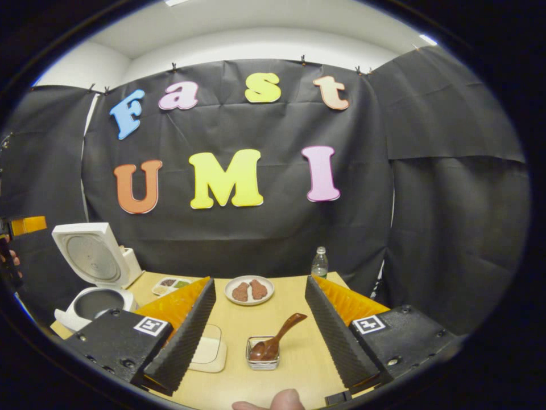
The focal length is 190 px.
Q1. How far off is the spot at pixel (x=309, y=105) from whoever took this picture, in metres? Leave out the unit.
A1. 0.861

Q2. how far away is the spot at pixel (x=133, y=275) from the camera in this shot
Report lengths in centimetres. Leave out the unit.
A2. 61.6

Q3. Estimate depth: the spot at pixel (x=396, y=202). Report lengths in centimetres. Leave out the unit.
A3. 85.8

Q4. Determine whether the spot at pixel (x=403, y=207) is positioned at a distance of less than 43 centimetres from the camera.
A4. no

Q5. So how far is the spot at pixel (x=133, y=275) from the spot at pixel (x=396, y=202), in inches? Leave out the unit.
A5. 56.6

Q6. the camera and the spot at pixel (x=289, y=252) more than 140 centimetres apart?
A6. no

